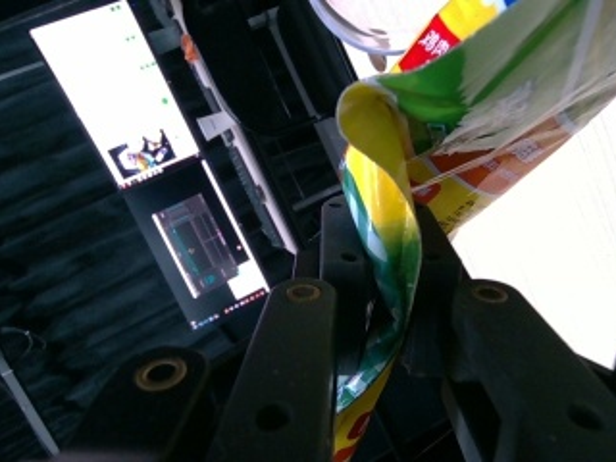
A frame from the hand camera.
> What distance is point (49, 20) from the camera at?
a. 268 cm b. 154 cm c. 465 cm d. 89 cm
b. 154 cm
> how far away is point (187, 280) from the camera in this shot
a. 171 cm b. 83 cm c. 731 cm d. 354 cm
a. 171 cm
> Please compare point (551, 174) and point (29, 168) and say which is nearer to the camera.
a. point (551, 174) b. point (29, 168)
a. point (551, 174)
